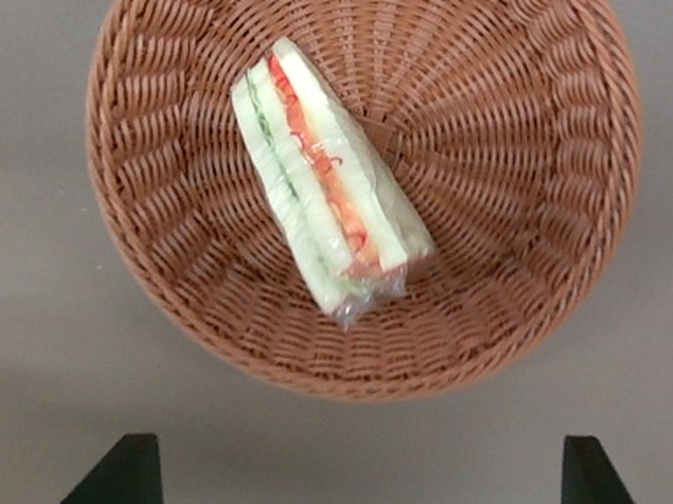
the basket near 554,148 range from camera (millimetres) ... 389
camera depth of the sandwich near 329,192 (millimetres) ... 321
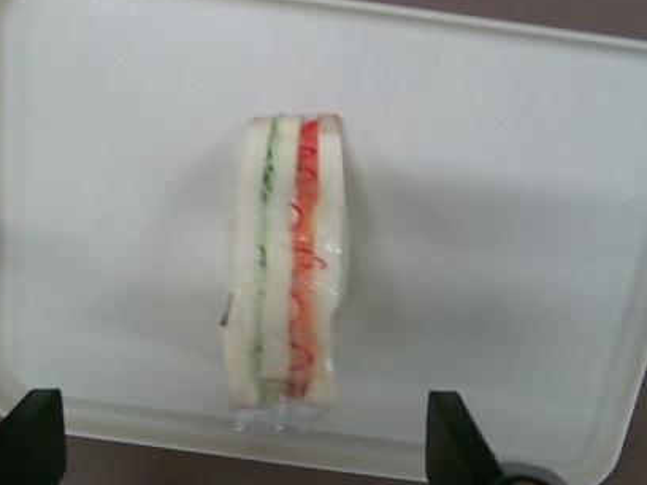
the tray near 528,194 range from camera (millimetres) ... 333
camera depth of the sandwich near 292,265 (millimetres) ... 286
